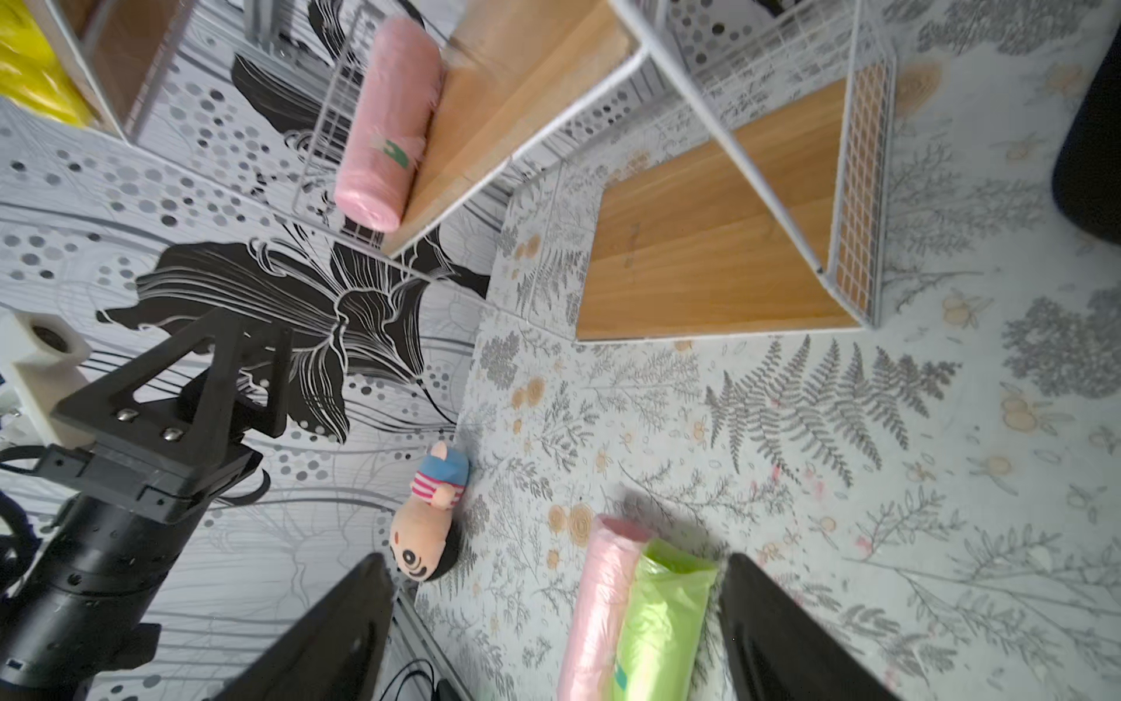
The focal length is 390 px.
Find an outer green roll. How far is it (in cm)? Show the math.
Location: (675, 578)
Opposite edges: (625, 617), (700, 635)
Size in pixels = sqrt((700 - 625)**2 + (635 - 617)**2) = 77 px
Actual size ~ 5.3 cm
Depth = focal length * actual size / size in pixels = 390 * 5.3 / 77 = 26.8 cm
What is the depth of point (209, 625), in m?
0.55
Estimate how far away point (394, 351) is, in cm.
69.5
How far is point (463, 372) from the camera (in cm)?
77.7
